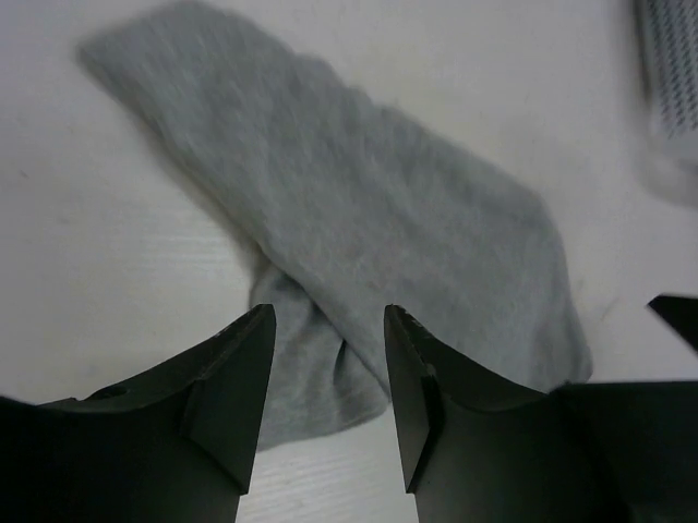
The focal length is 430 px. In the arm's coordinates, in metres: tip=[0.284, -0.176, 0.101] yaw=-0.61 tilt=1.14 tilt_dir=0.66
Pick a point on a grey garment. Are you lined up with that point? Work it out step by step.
Grey garment: at (372, 211)
Where the gripper would land if lowered straight down: (241, 324)
Offset right in the picture ≈ 0.072 m
Offset up in the picture ≈ 0.068 m
Picture right, in the arm's axes = (cos(yaw), sin(yaw)) = (cos(-0.61), sin(-0.61)) = (0.820, -0.573)
Picture up, in the arm's axes = (-sin(yaw), cos(yaw)) = (0.573, 0.820)
Move = offset right * picture right + offset up * picture up = 0.072 * (0.820, -0.573) + 0.068 * (0.573, 0.820) = (0.098, 0.015) m
Goal = tip + move = (0.284, -0.176) + (0.098, 0.015) = (0.382, -0.161) m
Length of the move = sqrt(0.098^2 + 0.015^2) = 0.099 m
Lined up (within 0.02 m)? 0.099 >= 0.02, so no
